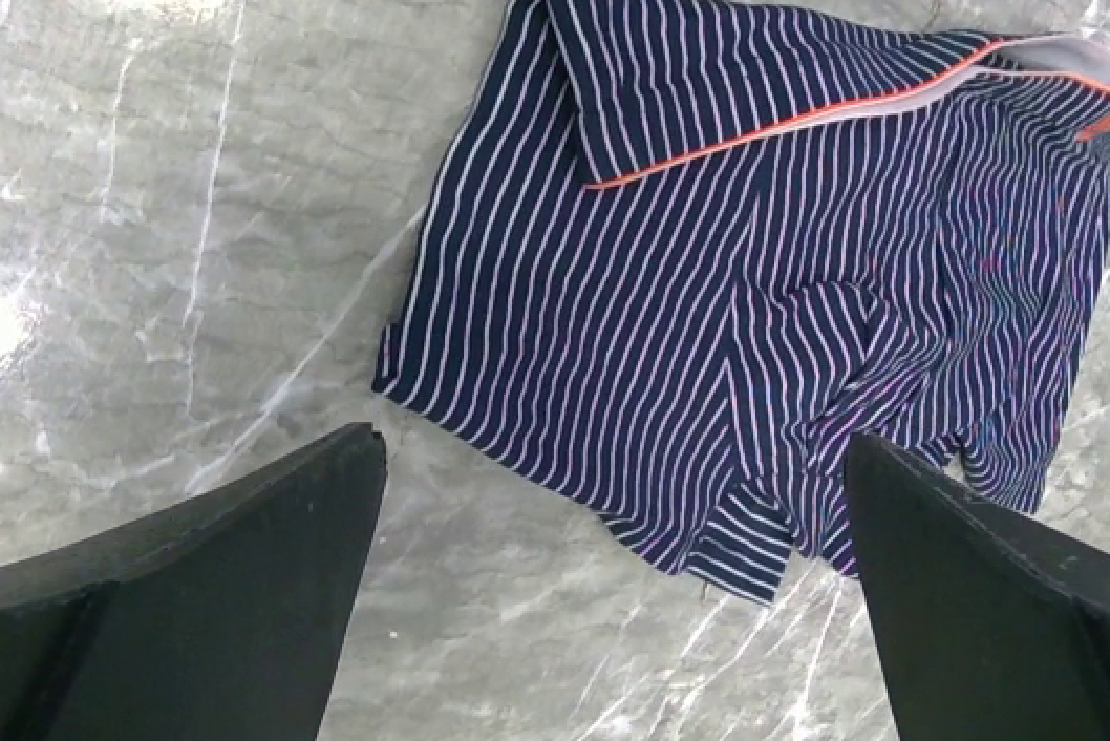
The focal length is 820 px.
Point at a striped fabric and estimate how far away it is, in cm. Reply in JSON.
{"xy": [729, 238], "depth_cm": 29.4}
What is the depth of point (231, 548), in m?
0.095
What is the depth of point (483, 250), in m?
0.252
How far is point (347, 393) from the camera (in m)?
0.246
